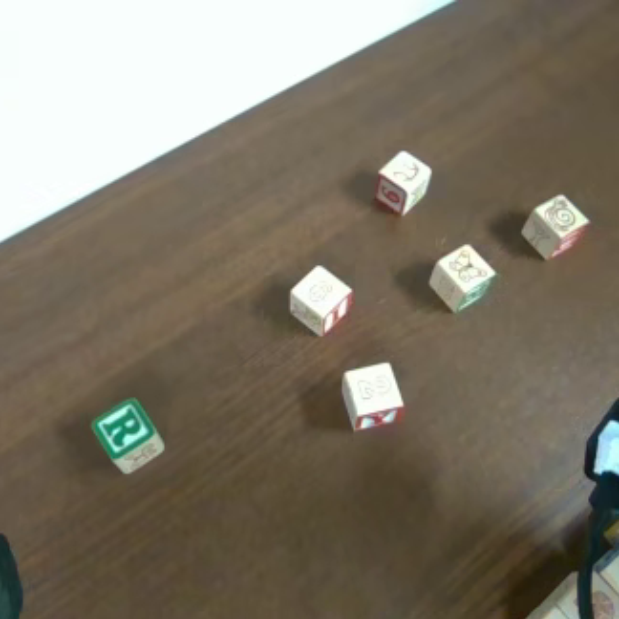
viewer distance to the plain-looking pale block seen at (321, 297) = 42 cm
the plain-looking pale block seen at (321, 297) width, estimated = 4 cm
